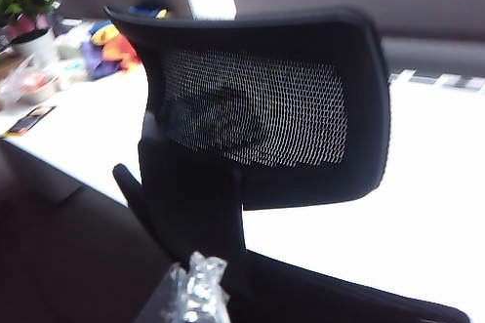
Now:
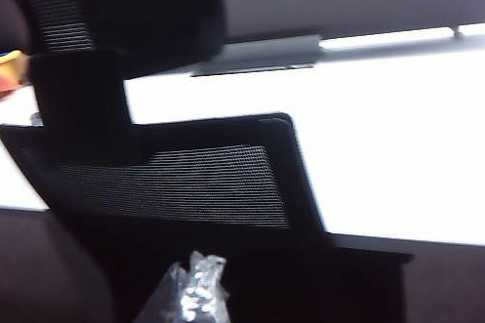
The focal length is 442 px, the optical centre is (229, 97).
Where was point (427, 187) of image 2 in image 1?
out of view
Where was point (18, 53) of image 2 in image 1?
[166, 13]
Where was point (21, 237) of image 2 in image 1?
hidden
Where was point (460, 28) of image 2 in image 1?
out of view
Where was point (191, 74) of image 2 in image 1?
hidden
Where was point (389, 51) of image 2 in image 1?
out of view
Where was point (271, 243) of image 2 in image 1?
out of view
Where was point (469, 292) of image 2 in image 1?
out of view
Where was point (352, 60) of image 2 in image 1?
out of view
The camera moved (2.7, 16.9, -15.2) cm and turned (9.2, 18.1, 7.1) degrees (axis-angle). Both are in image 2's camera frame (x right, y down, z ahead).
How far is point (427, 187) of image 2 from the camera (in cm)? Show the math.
Same point in image 1: out of view, so can't triangulate
Depth by eye ≈ 63.8 cm
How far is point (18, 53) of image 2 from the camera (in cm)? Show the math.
Same point in image 1: (166, 13)
Lens distortion: small
With the camera's turn undone = (166, 13) rotated by (-9.2, -18.1, -7.1) degrees = (7, 99)
Parallax in y = 99 - 53 = 46 px
Pixels from centre = 99 - 97 = 2 px
Depth = (focal length * move down - pixels from centre * move ahead) / parallax = (442 * 16.9 - 2 * (-15.2)) / 46 = (7469.8 - (-30.4)) / 46 = 7500.2 / 46 = 163.0 cm
